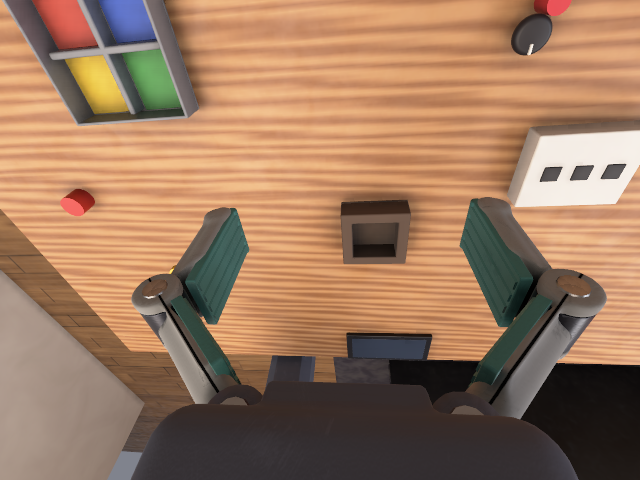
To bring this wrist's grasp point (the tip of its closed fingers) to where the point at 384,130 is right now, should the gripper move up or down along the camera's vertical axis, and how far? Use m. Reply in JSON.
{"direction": "up", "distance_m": 0.107}

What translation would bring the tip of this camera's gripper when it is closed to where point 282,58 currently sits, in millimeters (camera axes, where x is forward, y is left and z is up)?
(147, 47, 161)

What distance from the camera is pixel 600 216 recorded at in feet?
1.187

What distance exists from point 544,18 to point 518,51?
0.079 feet

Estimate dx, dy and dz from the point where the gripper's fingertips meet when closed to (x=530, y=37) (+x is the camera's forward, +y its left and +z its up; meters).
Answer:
(0.106, -0.153, 0.153)

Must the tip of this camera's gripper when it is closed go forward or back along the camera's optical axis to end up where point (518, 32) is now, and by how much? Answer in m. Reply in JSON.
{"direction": "forward", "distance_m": 0.105}

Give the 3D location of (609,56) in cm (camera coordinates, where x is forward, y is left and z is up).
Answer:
(26.2, -24.7, 15.6)

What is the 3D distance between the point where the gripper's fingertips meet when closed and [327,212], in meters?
0.256

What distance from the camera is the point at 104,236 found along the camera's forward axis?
45.0 cm

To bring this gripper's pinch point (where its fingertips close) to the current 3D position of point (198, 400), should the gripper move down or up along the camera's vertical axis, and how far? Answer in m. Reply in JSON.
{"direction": "down", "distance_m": 0.048}

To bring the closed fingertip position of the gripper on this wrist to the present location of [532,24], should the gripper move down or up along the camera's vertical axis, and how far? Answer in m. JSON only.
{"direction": "up", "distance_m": 0.159}

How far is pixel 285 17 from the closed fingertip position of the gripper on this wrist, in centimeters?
22.7

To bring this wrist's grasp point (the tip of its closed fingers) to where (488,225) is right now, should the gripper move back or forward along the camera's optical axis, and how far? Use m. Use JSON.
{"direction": "back", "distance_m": 0.028}

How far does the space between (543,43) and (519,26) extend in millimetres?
24

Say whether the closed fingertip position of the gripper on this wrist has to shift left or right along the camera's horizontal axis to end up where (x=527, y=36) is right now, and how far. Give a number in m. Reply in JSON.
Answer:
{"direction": "right", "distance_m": 0.150}

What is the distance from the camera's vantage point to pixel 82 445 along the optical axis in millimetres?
2210

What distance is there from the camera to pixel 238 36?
0.274 metres

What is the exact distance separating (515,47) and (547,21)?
2.4 centimetres

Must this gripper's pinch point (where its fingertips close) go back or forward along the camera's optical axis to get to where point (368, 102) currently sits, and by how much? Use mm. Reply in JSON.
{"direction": "forward", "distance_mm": 166}

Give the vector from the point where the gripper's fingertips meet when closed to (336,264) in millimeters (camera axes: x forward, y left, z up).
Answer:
(313, -11, -42)
